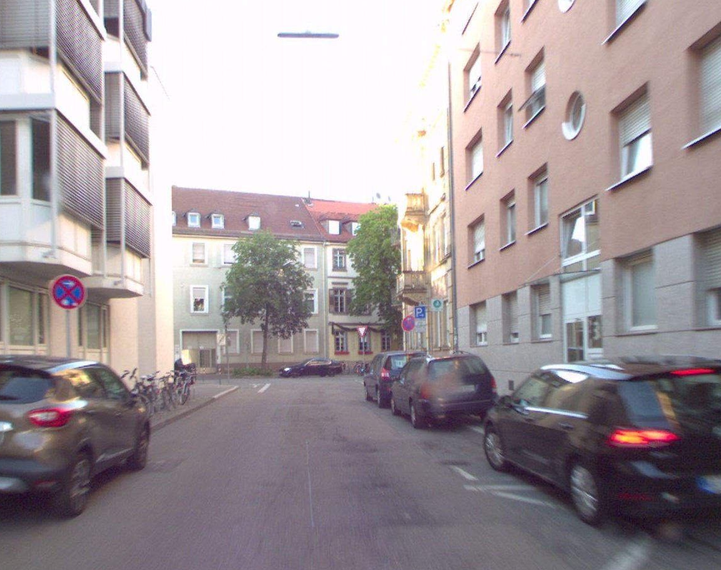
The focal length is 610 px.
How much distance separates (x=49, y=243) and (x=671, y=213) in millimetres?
11130

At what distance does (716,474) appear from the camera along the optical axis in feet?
16.1

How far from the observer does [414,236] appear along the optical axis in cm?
3086

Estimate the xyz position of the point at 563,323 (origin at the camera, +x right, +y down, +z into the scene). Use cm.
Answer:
(445, 92, 1423)

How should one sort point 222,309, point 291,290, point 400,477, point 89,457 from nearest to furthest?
point 89,457 < point 400,477 < point 291,290 < point 222,309

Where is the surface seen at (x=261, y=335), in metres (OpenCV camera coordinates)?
(-9.06, 4.51, 53.03)

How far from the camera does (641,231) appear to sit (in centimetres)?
1111

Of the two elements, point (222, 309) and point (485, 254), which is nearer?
point (485, 254)

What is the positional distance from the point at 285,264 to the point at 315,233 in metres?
13.7

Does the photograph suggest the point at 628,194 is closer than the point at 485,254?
Yes

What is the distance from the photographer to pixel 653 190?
1084 cm

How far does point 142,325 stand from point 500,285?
14.1m

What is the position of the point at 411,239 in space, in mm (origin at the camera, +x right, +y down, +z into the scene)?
(2470, -2265, 33305)

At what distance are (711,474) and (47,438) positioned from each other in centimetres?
567

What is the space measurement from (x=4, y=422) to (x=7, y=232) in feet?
23.1

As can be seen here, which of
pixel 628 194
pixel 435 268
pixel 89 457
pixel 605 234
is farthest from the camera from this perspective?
pixel 435 268

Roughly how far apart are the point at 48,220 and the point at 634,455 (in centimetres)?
1107

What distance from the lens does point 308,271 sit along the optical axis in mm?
55799

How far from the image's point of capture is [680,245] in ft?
32.9

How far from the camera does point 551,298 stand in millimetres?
14710

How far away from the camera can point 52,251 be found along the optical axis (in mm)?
11158

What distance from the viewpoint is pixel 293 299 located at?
46.0 meters

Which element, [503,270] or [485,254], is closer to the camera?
[503,270]
